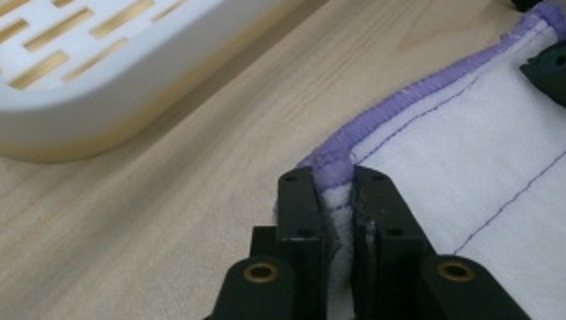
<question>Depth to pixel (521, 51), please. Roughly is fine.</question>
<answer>Depth: 0.13 m.</answer>
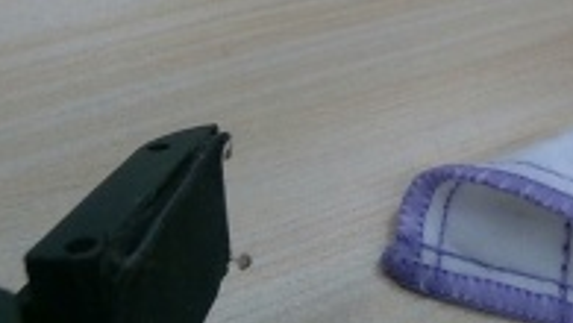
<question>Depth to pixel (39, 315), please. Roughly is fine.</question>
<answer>Depth: 0.07 m.</answer>
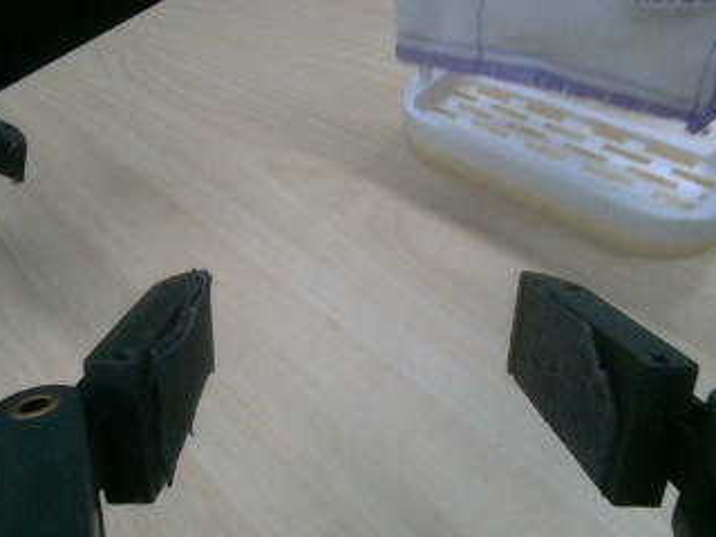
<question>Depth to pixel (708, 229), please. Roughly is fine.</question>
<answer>Depth: 0.20 m.</answer>
